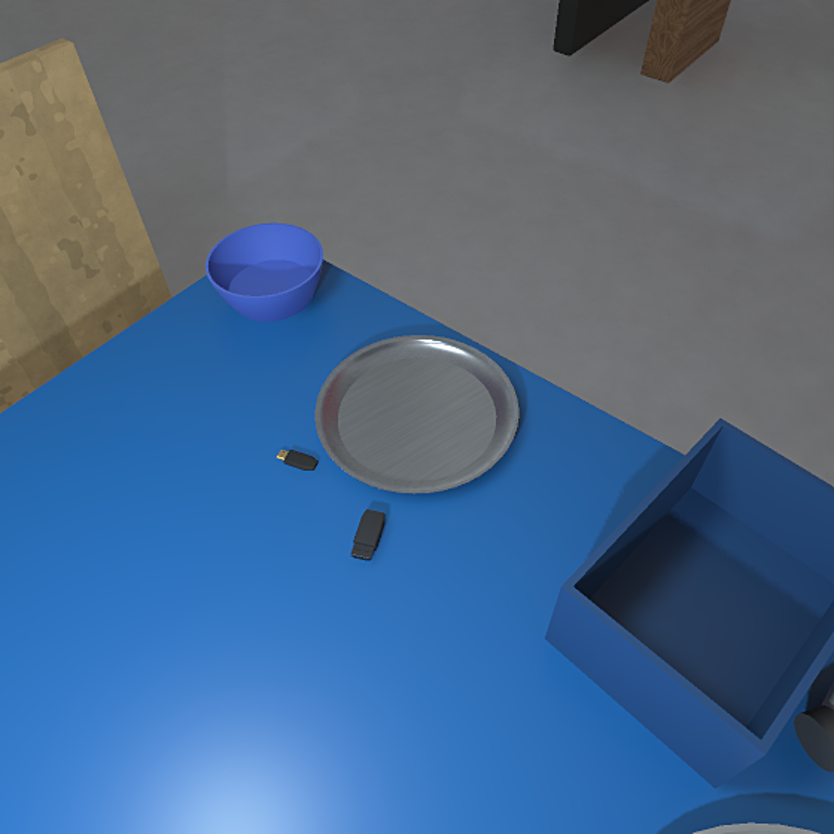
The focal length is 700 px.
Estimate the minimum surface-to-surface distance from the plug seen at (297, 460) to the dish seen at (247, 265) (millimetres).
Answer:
135
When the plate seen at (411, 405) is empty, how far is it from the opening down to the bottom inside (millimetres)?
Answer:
10
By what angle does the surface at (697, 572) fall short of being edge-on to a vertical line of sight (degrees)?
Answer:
90
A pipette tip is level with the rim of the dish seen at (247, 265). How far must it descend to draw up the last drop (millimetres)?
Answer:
32
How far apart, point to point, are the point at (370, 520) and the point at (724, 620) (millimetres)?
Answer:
235
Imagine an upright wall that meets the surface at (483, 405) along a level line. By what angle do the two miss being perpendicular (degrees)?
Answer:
0
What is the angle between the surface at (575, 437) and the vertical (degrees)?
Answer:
90
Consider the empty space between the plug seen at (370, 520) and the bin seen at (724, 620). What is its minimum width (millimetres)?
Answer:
122
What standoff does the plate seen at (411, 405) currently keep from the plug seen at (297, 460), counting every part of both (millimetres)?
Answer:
10
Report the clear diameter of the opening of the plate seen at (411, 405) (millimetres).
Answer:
151
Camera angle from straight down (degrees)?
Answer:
39
